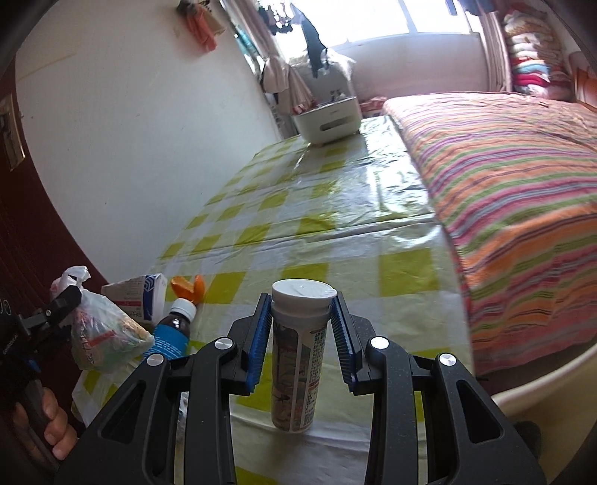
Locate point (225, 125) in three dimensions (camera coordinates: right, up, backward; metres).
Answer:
(-0.393, 0.624, -1.047)

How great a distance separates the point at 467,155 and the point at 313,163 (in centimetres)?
37.4

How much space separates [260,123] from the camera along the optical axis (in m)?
1.378

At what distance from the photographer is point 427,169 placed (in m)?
0.413

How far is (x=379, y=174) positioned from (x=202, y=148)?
32.57 inches

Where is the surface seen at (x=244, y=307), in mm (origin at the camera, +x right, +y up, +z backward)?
(-64, -73, -253)

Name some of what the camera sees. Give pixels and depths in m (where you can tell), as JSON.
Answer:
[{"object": "orange peel", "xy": [188, 285], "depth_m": 0.285}, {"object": "blue label", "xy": [172, 332], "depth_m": 0.208}, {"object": "yellow-checked tablecloth", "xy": [299, 209], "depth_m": 0.395}, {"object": "tall tube-shaped bottle", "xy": [297, 354], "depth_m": 0.102}, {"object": "striped bed", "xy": [522, 187]}]

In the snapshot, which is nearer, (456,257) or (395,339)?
(395,339)

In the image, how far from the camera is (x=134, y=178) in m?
0.594

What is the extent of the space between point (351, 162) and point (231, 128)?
2.962ft

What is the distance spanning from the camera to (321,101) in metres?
1.790

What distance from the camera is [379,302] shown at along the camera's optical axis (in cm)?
19.5

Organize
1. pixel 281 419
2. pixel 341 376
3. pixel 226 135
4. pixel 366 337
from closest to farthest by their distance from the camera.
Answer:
pixel 366 337, pixel 281 419, pixel 341 376, pixel 226 135

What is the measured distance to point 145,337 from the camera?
15.2cm

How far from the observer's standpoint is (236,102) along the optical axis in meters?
1.145

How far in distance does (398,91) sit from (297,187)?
8.030ft

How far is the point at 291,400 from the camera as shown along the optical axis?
0.104 meters

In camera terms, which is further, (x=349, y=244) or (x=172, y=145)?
(x=172, y=145)
